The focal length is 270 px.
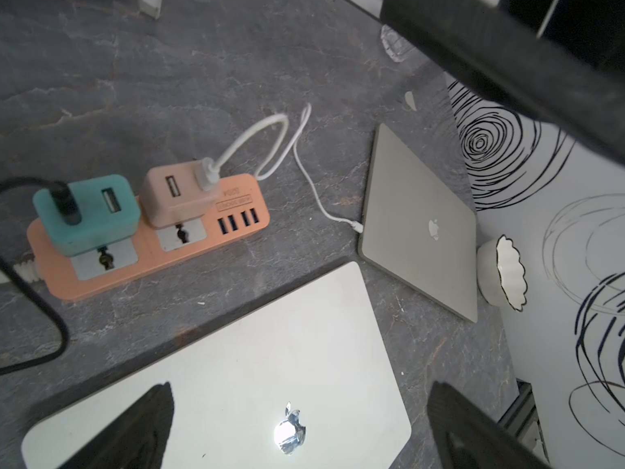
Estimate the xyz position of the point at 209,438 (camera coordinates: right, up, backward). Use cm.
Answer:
(-7.8, -14.5, -19.9)

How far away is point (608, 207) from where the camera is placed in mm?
511

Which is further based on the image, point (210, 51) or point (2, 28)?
point (210, 51)

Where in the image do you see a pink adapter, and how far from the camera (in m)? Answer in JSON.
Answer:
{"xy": [178, 196], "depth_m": 0.158}

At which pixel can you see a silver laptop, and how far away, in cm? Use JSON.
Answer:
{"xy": [249, 353], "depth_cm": 23.0}

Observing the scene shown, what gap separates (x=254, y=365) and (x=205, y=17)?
325 millimetres

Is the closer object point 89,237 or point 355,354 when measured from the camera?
point 89,237

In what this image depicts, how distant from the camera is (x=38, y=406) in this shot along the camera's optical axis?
15.4 cm

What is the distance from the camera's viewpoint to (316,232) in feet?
1.05

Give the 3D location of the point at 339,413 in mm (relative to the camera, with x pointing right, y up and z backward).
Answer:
(27, -171, -278)

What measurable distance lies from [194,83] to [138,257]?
170mm

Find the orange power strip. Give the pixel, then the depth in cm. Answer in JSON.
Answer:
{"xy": [147, 253], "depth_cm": 18.1}

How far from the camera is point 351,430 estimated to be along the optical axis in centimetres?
28.2

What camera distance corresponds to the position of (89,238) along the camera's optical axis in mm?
134

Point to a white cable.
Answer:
(245, 136)

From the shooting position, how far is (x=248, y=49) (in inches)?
12.12

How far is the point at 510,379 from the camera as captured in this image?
0.56 metres

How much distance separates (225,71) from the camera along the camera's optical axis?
28.3 cm

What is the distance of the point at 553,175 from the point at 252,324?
652mm

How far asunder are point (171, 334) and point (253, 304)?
0.241 ft

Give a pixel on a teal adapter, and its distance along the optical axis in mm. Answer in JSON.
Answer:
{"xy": [88, 218], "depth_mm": 129}

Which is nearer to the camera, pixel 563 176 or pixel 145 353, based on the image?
pixel 145 353

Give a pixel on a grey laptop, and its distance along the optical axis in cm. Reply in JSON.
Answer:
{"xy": [418, 214], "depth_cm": 45.1}
